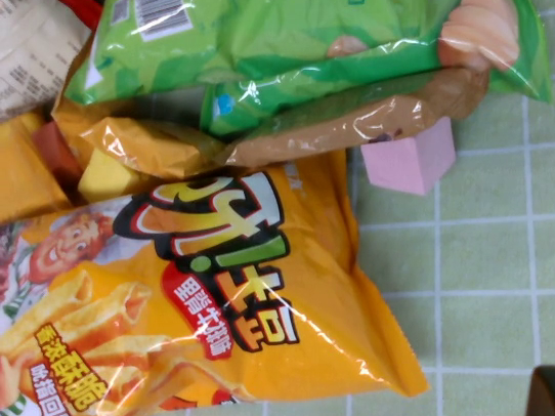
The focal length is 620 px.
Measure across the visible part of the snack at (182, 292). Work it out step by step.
True size ≈ 12.1 cm
Endpoints: (159, 187), (207, 404)
Size in pixels = sqrt((207 - 159)^2 + (404 - 187)^2) = 222 px
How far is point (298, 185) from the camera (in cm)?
32.7
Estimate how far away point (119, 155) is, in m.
0.360
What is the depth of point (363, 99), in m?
0.308
